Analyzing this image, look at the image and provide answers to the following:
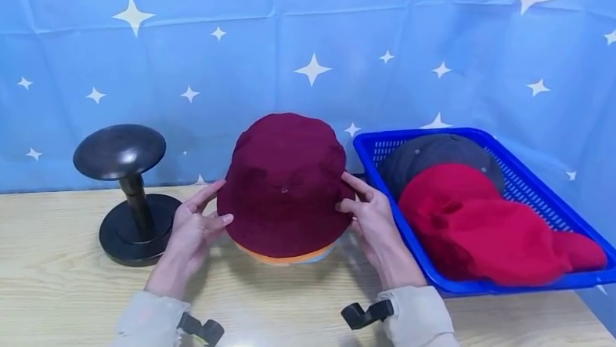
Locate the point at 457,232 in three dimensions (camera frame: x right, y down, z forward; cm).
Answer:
(17.9, 7.8, 50.4)

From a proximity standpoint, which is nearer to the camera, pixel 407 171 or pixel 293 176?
pixel 293 176

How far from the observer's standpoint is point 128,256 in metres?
0.580

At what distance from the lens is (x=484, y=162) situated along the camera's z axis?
647mm

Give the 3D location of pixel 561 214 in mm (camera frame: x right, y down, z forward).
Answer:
(369, 62, 634)

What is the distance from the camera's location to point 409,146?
674 millimetres

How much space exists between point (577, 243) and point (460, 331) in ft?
0.645

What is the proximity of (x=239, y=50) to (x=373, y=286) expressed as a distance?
18.04 inches

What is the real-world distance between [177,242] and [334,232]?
21.8 cm

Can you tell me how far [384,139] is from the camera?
2.432 feet

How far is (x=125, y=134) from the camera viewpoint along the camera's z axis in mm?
466

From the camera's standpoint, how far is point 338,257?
0.639m

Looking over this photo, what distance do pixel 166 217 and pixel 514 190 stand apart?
594 millimetres

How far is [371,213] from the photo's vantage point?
51.5 cm

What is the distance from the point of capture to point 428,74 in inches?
27.18

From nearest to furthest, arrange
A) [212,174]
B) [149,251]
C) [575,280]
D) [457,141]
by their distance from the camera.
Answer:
1. [575,280]
2. [149,251]
3. [457,141]
4. [212,174]

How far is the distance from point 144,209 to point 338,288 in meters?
0.336

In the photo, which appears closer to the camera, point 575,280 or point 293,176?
point 293,176

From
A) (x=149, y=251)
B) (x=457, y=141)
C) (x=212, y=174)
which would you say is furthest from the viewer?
(x=212, y=174)

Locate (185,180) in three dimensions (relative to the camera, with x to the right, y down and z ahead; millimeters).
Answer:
(-242, 17, 706)

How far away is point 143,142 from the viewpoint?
0.475 metres

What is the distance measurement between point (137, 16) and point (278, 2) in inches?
8.40

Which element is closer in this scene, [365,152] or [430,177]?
[430,177]
